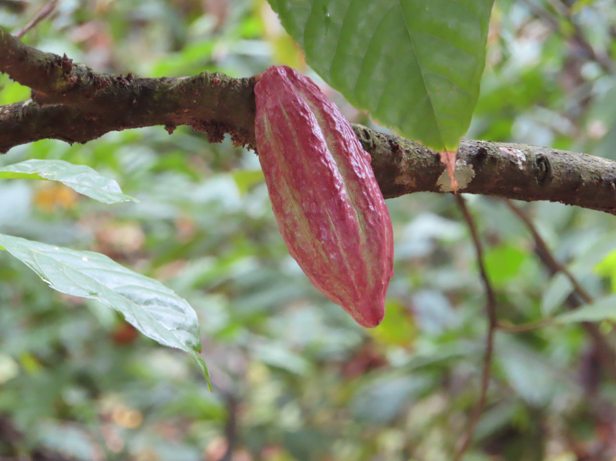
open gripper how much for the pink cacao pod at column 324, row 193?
6.3cm

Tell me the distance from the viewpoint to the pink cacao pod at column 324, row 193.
48.8cm

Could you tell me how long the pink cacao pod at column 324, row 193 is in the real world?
16.5cm

